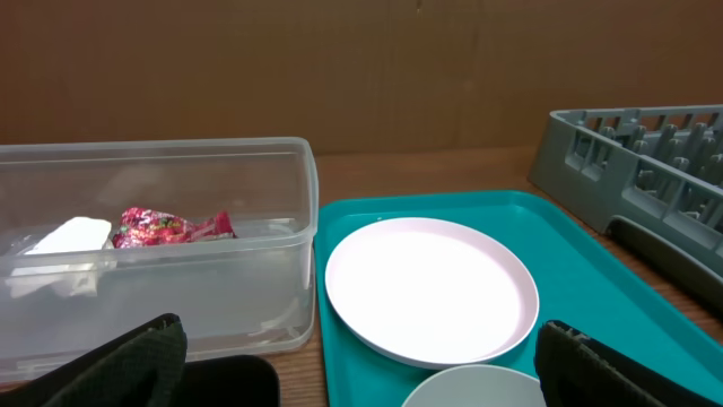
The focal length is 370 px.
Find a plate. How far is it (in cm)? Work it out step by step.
Position in the image: (433, 289)
Opposite edges: (328, 293), (537, 293)
Span in the image = 537 - 328 = 209 px
Actual span ≈ 18.0 cm
Depth = focal length * actual span / span in the image = 370 * 18.0 / 209 = 31.9 cm
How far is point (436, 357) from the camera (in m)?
0.276
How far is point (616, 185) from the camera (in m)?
0.422
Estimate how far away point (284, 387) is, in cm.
25.8
